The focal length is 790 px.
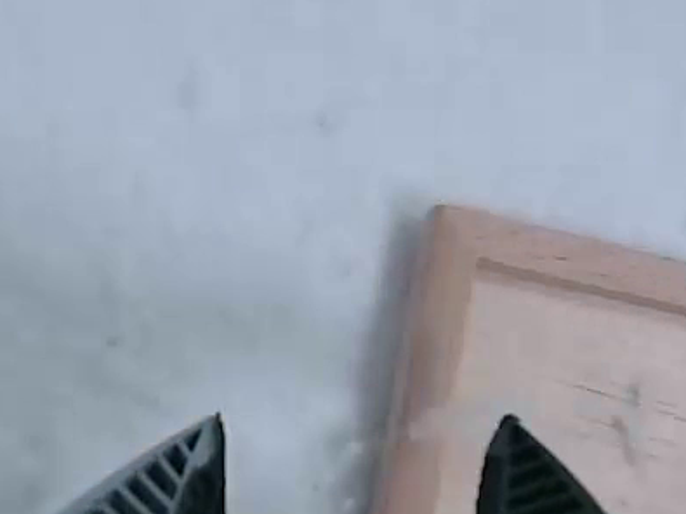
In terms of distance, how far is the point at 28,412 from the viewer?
138 mm

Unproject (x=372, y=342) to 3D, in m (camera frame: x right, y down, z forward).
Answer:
(0.006, 0.017, 0.156)

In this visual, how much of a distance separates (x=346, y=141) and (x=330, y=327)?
0.037m

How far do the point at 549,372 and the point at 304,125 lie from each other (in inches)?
2.72

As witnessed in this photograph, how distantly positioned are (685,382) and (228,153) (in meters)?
0.104

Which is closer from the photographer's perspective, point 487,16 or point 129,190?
point 129,190

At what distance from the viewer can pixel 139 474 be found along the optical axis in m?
0.107

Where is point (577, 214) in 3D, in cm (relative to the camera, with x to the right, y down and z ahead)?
(4.8, -0.9, 17.0)

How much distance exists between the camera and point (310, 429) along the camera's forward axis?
15.1 centimetres

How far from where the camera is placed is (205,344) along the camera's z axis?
5.81 inches

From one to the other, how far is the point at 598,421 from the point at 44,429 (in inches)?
4.25

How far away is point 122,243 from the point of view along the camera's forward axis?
0.479ft

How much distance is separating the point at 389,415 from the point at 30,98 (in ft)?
0.301

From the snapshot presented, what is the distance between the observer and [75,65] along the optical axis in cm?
14.8

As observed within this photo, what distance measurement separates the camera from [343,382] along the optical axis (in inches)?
6.05

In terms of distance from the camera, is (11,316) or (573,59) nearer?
(11,316)

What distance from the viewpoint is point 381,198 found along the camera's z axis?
160mm

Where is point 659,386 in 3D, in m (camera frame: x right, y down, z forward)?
(0.064, 0.026, 0.169)

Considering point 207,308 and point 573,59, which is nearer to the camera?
point 207,308

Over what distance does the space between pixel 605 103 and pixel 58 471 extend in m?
0.132

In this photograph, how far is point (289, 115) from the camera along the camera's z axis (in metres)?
0.157
